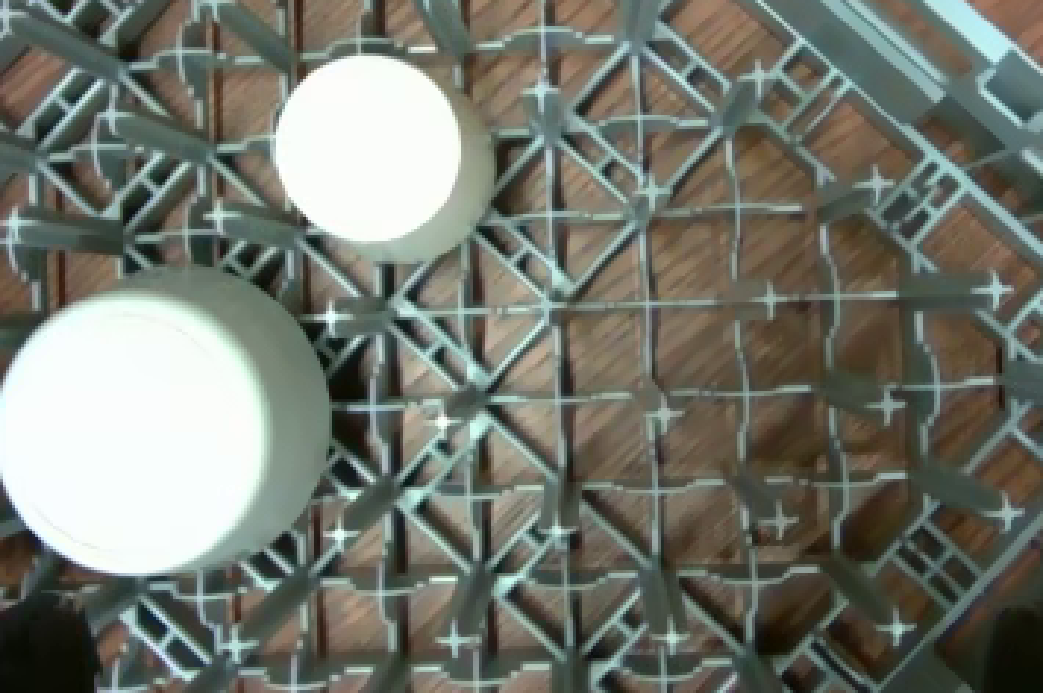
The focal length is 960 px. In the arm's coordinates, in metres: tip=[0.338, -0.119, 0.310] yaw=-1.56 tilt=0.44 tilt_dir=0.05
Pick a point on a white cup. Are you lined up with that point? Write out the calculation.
White cup: at (165, 400)
Spot straight below the gripper: (557, 388)
Offset right in the image ≈ -0.134 m
Offset up in the image ≈ 0.001 m
Image right, in the arm's axes = (cos(yaw), sin(yaw)) = (cos(-1.56), sin(-1.56)) = (0.011, -1.000)
Image up, in the arm's axes = (-sin(yaw), cos(yaw)) = (1.000, 0.011)
Move = offset right × image right + offset up × image up = -0.134 × (0.011, -1.000) + 0.001 × (1.000, 0.011) = (0.000, 0.134) m
Goal = tip + move = (0.338, -0.119) + (0.000, 0.134) = (0.338, 0.015) m
Distance to move = √(0.000² + 0.134²) = 0.134 m
Lined up (within 0.02 m)? 0.134 ≥ 0.02, so no
